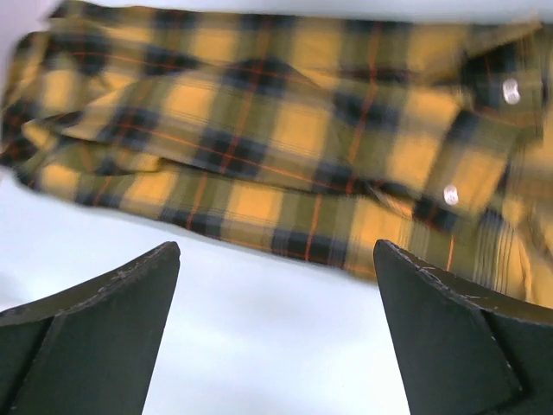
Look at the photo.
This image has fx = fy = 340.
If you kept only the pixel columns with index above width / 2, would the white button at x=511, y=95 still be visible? Yes.
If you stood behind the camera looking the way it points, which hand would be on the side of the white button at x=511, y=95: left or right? Right.
